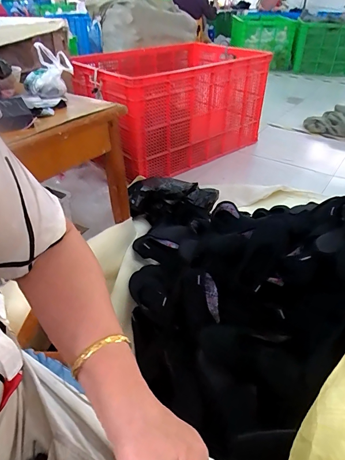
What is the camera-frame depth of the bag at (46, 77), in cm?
90.1
